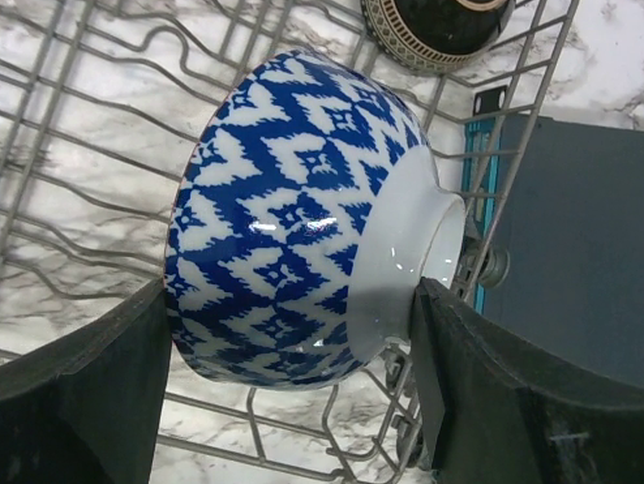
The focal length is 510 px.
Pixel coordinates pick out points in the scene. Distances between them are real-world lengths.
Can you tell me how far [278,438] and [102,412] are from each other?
31.6 cm

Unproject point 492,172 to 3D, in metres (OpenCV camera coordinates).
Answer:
(0.119, -0.049, 0.358)

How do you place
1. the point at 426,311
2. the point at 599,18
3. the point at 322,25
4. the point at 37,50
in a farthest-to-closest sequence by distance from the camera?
the point at 599,18 > the point at 322,25 > the point at 37,50 > the point at 426,311

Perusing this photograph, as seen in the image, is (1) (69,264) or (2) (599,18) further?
(2) (599,18)

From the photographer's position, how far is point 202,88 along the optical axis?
1.128ft

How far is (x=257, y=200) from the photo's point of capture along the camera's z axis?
0.12 m

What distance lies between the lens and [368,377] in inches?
15.82

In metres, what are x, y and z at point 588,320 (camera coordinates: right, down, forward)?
(0.206, 0.060, 0.395)

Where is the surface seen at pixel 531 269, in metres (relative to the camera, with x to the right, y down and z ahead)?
(0.153, 0.020, 0.375)

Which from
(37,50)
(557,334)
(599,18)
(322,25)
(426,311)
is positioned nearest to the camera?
(426,311)

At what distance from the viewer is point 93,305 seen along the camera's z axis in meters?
0.35

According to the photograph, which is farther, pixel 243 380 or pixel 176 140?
pixel 176 140

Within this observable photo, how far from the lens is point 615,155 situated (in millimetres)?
382

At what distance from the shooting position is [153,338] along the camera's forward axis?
0.12 metres

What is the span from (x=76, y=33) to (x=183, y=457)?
0.30 metres

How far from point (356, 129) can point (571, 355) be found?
1.121ft

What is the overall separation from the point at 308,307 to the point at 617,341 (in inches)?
14.58

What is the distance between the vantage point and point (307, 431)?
1.295ft

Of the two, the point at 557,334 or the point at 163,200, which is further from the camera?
the point at 557,334

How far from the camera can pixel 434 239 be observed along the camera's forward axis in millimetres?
142

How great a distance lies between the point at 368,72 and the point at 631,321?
0.28 m

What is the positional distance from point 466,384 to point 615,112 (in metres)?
0.41

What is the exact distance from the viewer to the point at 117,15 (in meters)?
0.32
